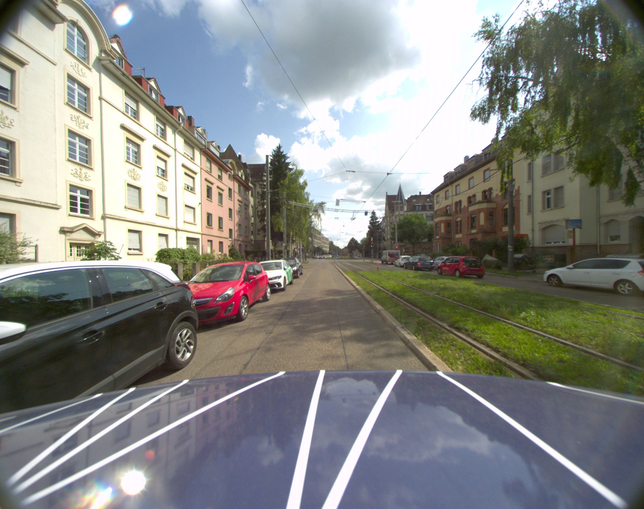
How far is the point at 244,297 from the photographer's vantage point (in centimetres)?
588

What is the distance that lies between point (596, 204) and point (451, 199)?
23495 mm

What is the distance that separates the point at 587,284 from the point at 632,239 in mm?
14642

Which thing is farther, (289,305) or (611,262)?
(611,262)

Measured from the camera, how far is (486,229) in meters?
30.8

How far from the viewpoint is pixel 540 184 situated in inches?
896

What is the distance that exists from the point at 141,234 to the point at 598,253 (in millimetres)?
36989

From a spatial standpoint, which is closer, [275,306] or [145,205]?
[275,306]

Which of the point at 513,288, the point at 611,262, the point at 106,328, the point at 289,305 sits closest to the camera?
the point at 106,328

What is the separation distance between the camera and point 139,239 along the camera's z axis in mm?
17018

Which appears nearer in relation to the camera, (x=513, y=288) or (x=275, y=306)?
(x=275, y=306)

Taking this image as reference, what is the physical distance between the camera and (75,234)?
12.6 meters

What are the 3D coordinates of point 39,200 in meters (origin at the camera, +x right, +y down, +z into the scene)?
(-13.57, -2.60, 11.00)

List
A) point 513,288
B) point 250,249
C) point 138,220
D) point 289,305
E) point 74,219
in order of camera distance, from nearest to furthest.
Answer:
1. point 289,305
2. point 513,288
3. point 74,219
4. point 138,220
5. point 250,249

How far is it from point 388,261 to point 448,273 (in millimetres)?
19718

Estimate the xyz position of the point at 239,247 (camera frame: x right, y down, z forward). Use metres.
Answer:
(-13.08, -1.15, 36.18)

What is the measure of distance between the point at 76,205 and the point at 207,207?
12.7 m

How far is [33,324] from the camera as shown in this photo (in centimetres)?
243

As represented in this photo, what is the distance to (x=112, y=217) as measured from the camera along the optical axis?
14.8 metres

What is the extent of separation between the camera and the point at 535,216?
919 inches

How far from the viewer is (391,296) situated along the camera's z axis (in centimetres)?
896

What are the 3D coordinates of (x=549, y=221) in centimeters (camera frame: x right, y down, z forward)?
(2191, -313, 2183)

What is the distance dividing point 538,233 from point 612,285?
58.5ft
